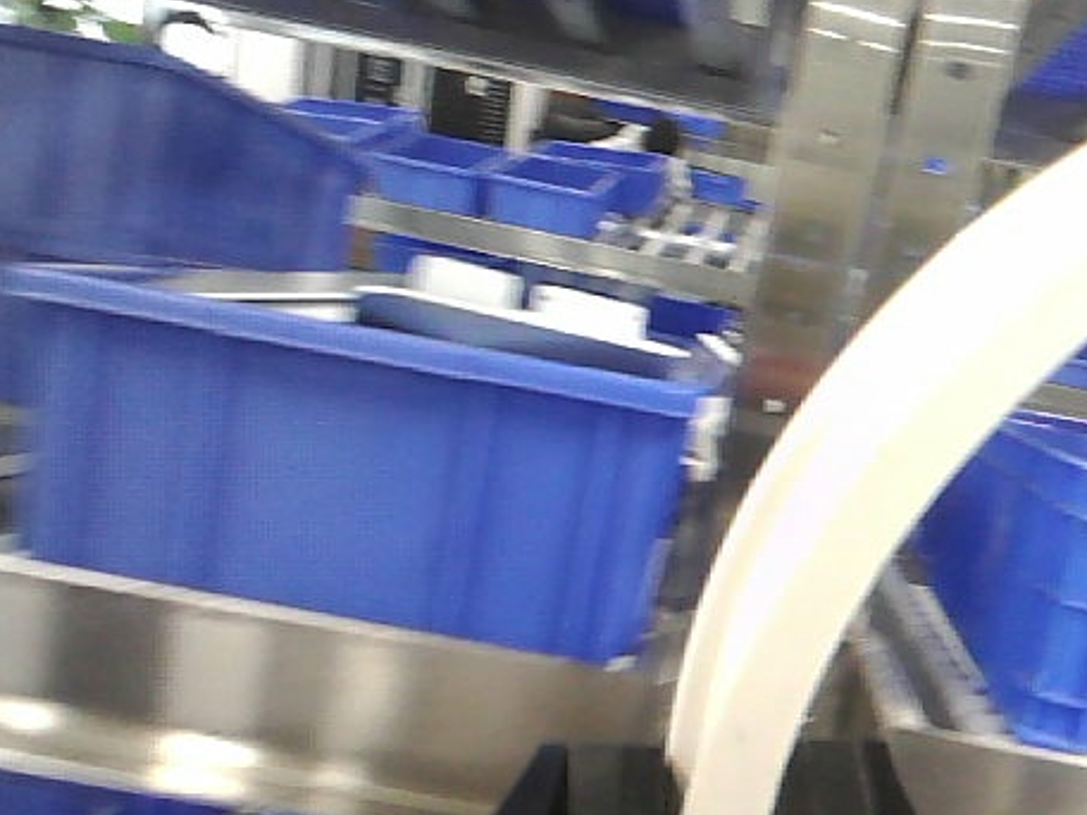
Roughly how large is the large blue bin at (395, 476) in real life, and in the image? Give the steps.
Real size: about 32.2 cm
Endpoints: (41, 410), (669, 528)
Size in pixels = sqrt((669 - 41)^2 + (528 - 410)^2) = 639 px
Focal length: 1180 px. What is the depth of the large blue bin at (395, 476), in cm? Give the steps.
Distance from the camera = focal length * real size / size in pixels = 1180 * 32.2 / 639 = 59.5 cm
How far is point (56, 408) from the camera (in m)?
0.602
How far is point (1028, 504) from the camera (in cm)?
68.0
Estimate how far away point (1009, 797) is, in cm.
60.0
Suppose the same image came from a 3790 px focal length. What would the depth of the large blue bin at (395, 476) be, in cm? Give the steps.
Distance from the camera = focal length * real size / size in pixels = 3790 * 32.2 / 639 = 191.0 cm
